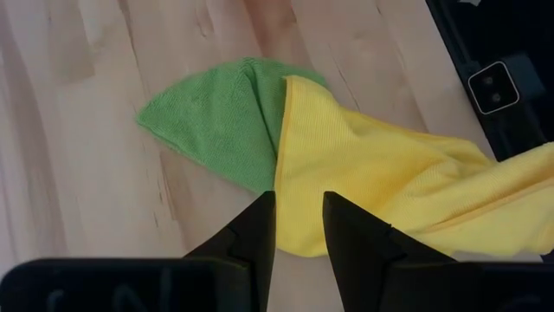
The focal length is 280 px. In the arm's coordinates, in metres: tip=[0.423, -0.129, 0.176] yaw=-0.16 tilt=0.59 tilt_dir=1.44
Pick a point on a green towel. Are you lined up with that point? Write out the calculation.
Green towel: at (216, 121)
Spot straight below the gripper: (294, 219)
Gap right in the picture ≈ -0.074 m
Gap up in the picture ≈ 0.091 m
Picture right, in the arm's axes = (cos(yaw), sin(yaw)) = (cos(-0.16), sin(-0.16)) = (0.987, -0.159)
Picture up, in the arm's axes = (-sin(yaw), cos(yaw)) = (0.159, 0.987)
Move = gap right × picture right + gap up × picture up = -0.074 × (0.987, -0.159) + 0.091 × (0.159, 0.987) = (-0.059, 0.102) m
New position = tip + move = (0.423, -0.129) + (-0.059, 0.102) = (0.364, -0.027) m
Distance to move = √((-0.059)² + 0.102²) = 0.118 m
Lined up (within 0.02 m)? 0.118 ≥ 0.02, so no
